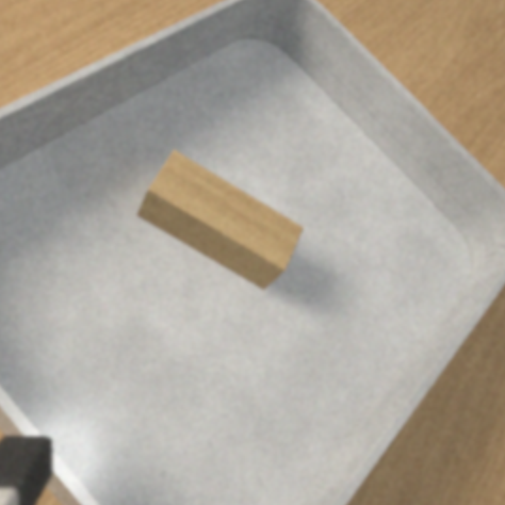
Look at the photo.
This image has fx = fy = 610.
Q: Next target the block at (219, 221): what gripper-frame move gets the fingertips there? Roughly is fine.
A: left by 1 inch, then up by 1 inch, then forward by 7 inches
Q: In the direction the fingers point, how far is the tray at (170, 334) ahead of the jaws? Roughly is fine.
A: about 6 inches
Q: Measure the gap from the fingertips to the spot at (91, 61). Roughly is fine.
A: about 11 inches
Q: How far is it from the fingertips to the spot at (219, 270)? Roughly is fine.
A: about 7 inches
Q: In order to align with the tray at (170, 334), should the arm translate left or right?
A: left
